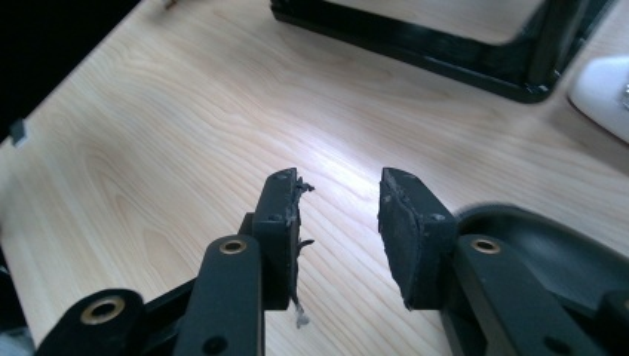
Between the spot at pixel x=361, y=123 and the spot at pixel x=258, y=55, the one more in the foreground is the spot at pixel x=361, y=123.
Between the spot at pixel x=393, y=67 and the spot at pixel x=493, y=140, the one more in the foreground is the spot at pixel x=493, y=140.
Between the spot at pixel x=46, y=252 and the spot at pixel x=396, y=107, the one more in the foreground is the spot at pixel x=396, y=107.
